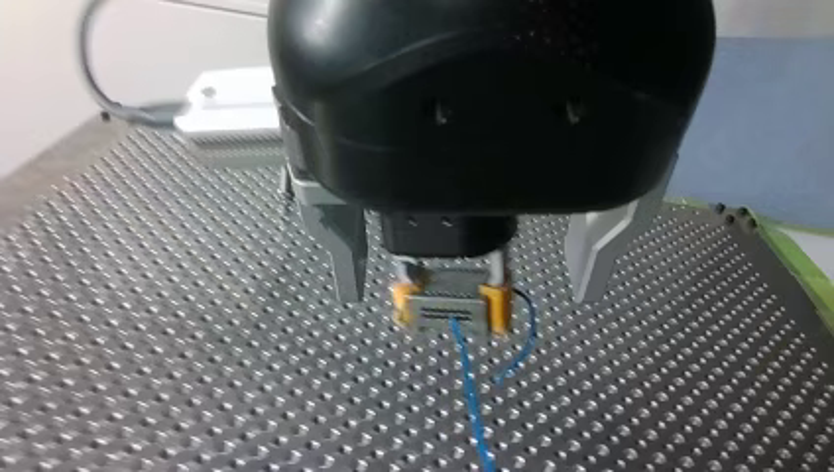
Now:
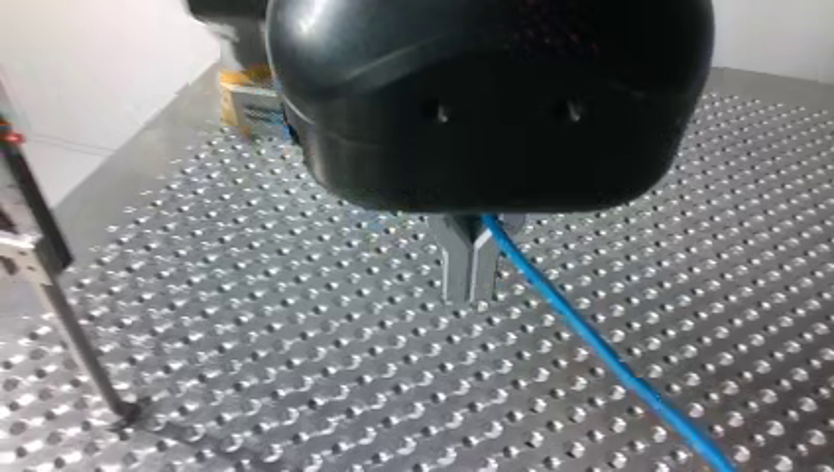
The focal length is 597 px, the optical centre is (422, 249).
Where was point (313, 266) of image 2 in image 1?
[113, 331]
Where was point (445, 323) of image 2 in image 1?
[233, 372]
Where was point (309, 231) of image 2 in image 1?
[113, 301]
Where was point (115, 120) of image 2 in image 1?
out of view
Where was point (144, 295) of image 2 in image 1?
out of view
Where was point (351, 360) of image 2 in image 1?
[141, 408]
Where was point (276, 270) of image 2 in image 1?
[76, 336]
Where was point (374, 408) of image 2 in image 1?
[158, 444]
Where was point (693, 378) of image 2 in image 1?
[434, 401]
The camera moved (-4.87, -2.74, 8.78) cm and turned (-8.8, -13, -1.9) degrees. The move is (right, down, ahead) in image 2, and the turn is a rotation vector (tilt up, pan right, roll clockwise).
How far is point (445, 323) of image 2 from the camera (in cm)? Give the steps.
In image 1: (233, 372)
Lens distortion: small
Without the rotation = (233, 372) rotated by (8.8, 13, 1.9) degrees = (374, 271)
Shift in x = 374 - 445 = -71 px
Pixels from centre = 374 - 422 = -48 px
Depth = (focal length · move right - pixels from centre · move ahead) / shift = (597 · (-4.87) - (-48) · 8.78) / (-71) = (-2907.39 - (-421.44)) / (-71) = -2485.95 / (-71) = 35.0 cm
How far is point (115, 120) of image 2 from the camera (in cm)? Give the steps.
In image 1: out of view, so can't triangulate
Depth by eye ≈ 152.5 cm
